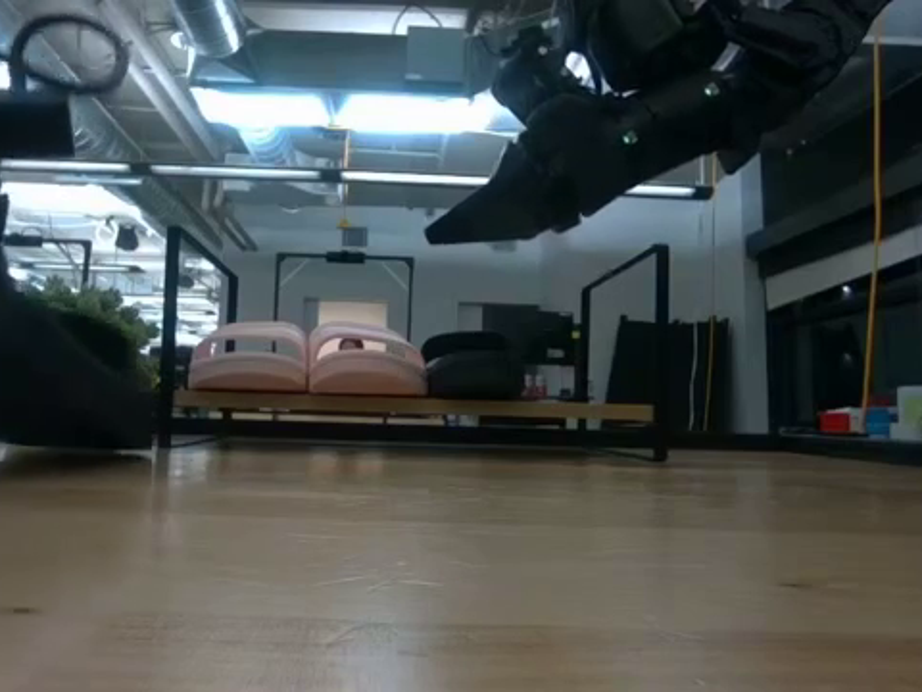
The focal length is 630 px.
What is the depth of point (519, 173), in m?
0.383
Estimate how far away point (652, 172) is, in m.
0.394
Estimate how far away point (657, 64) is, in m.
0.408
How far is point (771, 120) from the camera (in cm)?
41.8
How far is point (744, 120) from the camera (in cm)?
39.4
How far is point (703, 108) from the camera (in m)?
0.388
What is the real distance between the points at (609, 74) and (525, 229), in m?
0.126
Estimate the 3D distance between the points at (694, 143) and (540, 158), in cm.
9.7
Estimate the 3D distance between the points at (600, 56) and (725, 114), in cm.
9.0
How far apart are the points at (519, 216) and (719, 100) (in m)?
0.140
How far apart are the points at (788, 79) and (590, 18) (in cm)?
12.8
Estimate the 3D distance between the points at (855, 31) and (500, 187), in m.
0.230
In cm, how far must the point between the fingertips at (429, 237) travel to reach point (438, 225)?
1.2
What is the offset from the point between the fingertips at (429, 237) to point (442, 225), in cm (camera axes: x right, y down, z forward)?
0.8, -0.6, -0.9
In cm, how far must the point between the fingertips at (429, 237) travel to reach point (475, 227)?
3.3
